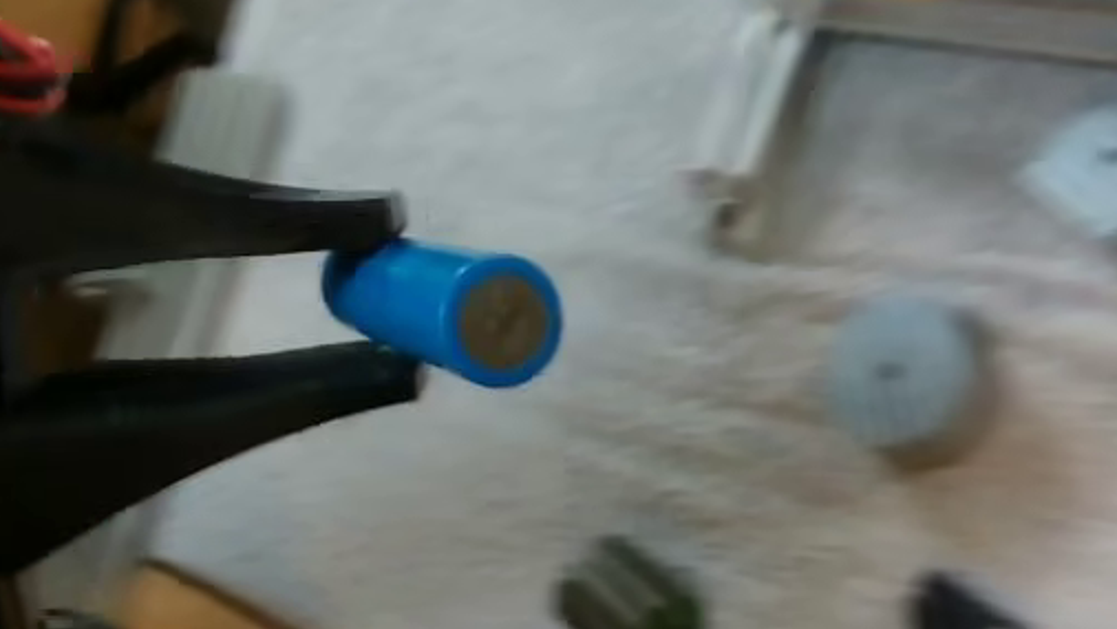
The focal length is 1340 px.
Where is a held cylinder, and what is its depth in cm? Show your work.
Location: (449, 314)
Opposite edges: (432, 365), (450, 250)
Apparent size = sqrt((450 - 432)^2 + (365 - 250)^2) = 116 px
Physical size: about 1.7 cm
Depth = focal length * physical size / apparent size = 1340 * 1.7 / 116 = 19.6 cm
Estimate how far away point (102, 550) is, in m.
0.73
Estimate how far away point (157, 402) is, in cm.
20.9
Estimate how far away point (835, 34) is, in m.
0.49
